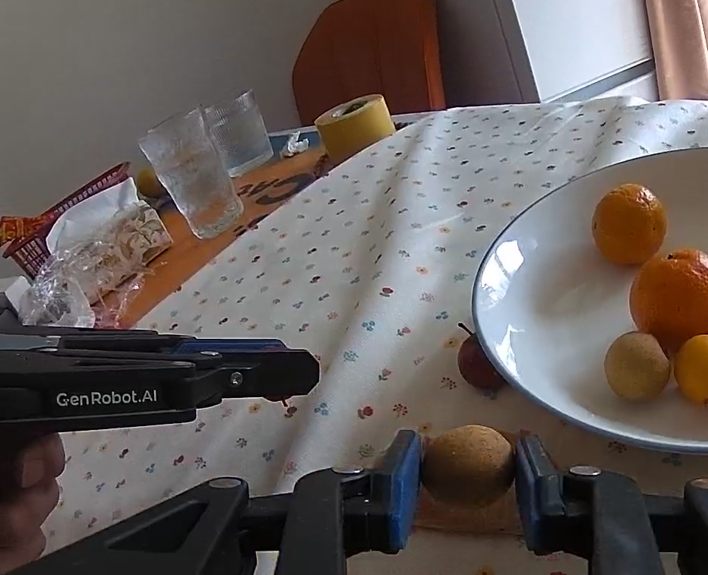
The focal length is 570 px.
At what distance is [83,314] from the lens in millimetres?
535

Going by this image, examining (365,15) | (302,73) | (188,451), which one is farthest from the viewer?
(302,73)

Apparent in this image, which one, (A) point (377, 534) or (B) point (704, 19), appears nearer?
(A) point (377, 534)

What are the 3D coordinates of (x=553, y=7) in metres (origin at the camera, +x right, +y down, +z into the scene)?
(0.348, -0.531, 0.921)

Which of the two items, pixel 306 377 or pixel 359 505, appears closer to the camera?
pixel 359 505

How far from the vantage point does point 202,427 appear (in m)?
0.31

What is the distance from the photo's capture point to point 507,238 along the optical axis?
0.891 ft

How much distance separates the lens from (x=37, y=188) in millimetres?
1224

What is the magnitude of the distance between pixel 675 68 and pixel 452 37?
0.49 metres

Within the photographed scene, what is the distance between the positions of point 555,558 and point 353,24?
1.27 metres

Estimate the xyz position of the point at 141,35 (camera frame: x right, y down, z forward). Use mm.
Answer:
(-529, -587, 1189)

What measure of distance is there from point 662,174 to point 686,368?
14.2 cm

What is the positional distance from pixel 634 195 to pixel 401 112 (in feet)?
3.11

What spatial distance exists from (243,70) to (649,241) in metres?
1.25

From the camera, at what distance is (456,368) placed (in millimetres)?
266

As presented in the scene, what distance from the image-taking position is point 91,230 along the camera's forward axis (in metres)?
0.59

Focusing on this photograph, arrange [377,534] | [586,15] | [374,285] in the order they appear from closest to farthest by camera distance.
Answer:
[377,534]
[374,285]
[586,15]

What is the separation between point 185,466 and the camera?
0.29m

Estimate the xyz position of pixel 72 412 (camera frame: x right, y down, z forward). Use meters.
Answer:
(-0.087, 0.036, 0.153)

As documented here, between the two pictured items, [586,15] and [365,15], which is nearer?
[586,15]

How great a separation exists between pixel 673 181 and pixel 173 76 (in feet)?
4.08

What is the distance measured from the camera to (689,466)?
0.555 ft

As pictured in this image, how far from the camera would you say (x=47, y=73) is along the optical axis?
1.14 meters
